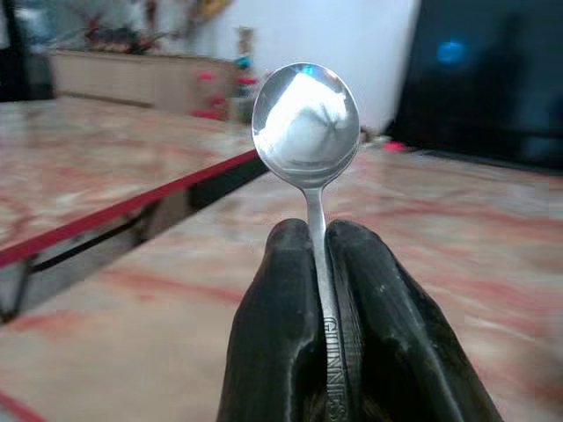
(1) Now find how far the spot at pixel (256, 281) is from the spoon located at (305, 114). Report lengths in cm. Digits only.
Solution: 7.6
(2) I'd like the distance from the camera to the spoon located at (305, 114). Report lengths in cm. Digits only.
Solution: 12.9
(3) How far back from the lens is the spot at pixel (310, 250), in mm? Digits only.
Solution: 80
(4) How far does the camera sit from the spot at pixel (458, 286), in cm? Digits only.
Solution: 33.0
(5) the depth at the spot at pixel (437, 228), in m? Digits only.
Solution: 0.454
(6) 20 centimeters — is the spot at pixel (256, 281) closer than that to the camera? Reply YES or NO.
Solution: YES
